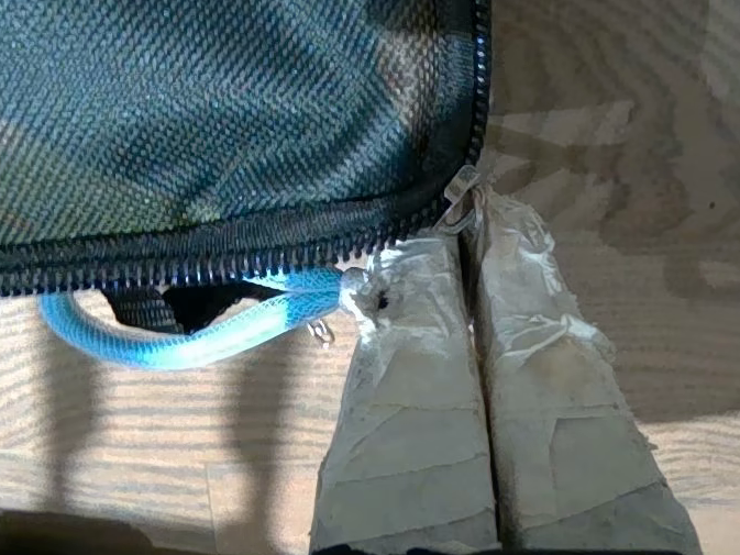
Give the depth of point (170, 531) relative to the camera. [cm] About 38 cm.
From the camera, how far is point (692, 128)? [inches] I'd estimate 11 in.
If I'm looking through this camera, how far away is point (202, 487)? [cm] That's 37 cm.
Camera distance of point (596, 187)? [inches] I'd estimate 11 in.
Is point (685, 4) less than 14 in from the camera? Yes
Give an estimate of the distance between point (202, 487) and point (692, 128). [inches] They're about 11 in apart.
